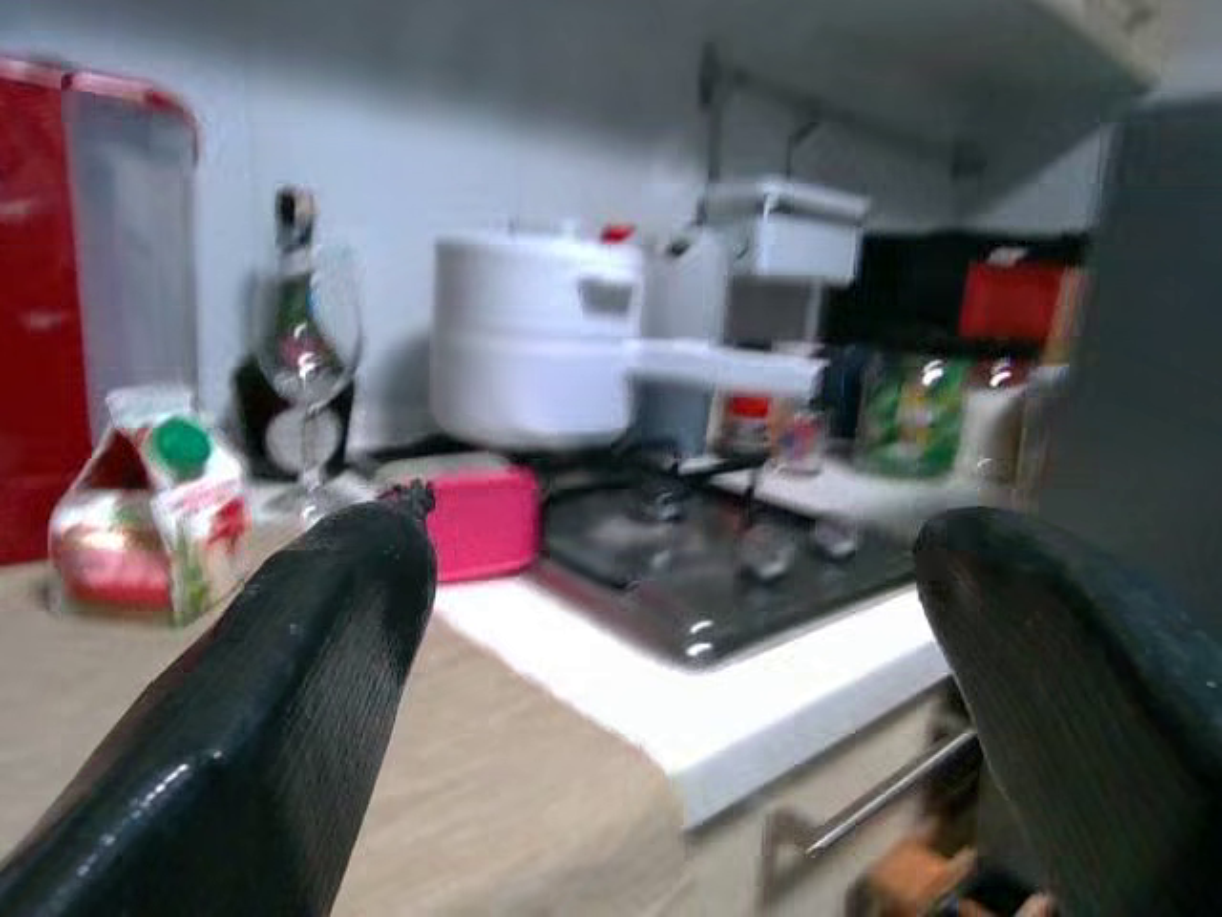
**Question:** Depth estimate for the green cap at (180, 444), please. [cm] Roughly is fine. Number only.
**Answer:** 40

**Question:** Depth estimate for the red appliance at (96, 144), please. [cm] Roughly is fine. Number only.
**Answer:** 43

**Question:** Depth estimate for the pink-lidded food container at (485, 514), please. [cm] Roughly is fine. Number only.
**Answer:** 48

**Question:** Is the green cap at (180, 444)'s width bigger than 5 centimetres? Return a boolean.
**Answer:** False

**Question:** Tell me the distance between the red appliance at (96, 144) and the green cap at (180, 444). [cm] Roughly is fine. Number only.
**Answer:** 18

